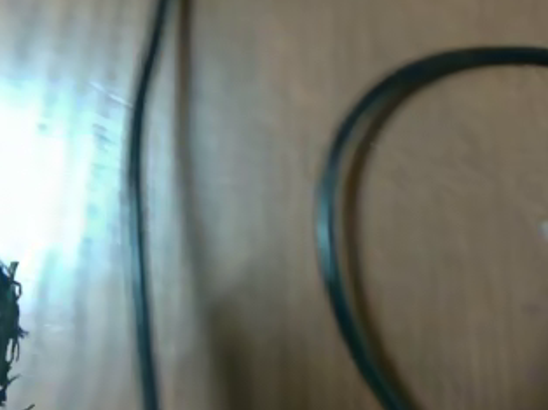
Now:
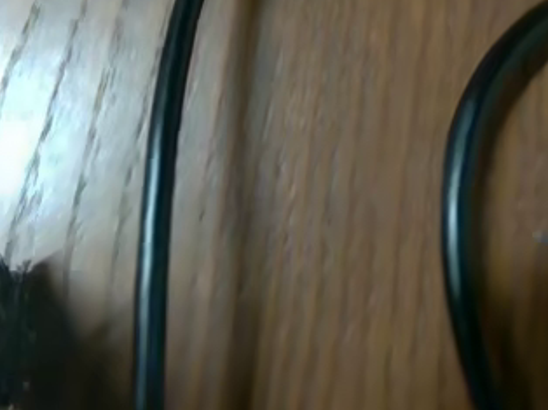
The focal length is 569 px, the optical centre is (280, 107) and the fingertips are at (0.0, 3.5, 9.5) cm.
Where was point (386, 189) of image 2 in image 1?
[288, 220]
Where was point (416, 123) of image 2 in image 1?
[304, 172]
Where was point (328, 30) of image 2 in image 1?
[241, 117]
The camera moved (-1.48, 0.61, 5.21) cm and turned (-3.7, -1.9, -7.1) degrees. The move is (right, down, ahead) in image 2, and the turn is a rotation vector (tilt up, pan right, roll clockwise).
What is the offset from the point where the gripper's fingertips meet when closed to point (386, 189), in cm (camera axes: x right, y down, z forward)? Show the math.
Same point in image 1: (288, 220)
Lens distortion: small
Corrected for the turn = (288, 220) rotated by (3.7, 1.9, 7.1) degrees = (295, 184)
Parallax in x = 295 - 386 = -91 px
Pixels from centre = 295 - 280 = 15 px
Depth = (focal length * move right - pixels from centre * move ahead) / parallax = (569 * (-1.48) - 15 * 5.21) / (-91) = (-842.12 - 78.15) / (-91) = -920.27 / (-91) = 10.1 cm
Right of the camera = (x - centre x) * depth / focal length = (386 - 280) * 10.1 / 569 = 1.9 cm
Down from the camera = (y - centre y) * depth / focal length = (189 - 107) * 10.1 / 569 = 1.5 cm
Offset = (right, down, depth) - fingertips = (1.9, 1.5, 10.1) - (0.0, 3.5, 9.5) = (1.9, -2.0, 0.6) cm
Would the fingertips close on that exact spot? maybe
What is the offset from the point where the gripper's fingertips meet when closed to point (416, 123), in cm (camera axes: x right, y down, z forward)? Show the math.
Same point in image 1: (304, 172)
Lens distortion: small
Corrected for the turn = (304, 172) rotated by (3.7, 1.9, 7.1) degrees = (317, 139)
Parallax in x = 317 - 416 = -99 px
Pixels from centre = 317 - 280 = 37 px
Depth = (focal length * move right - pixels from centre * move ahead) / parallax = (569 * (-1.48) - 37 * 5.21) / (-99) = (-842.12 - 192.77) / (-99) = -1034.89 / (-99) = 10.5 cm
Right of the camera = (x - centre x) * depth / focal length = (416 - 280) * 10.5 / 569 = 2.5 cm
Down from the camera = (y - centre y) * depth / focal length = (123 - 107) * 10.5 / 569 = 0.3 cm
Offset = (right, down, depth) - fingertips = (2.5, 0.3, 10.5) - (0.0, 3.5, 9.5) = (2.5, -3.2, 1.0) cm
Would the fingertips close on that exact spot? no
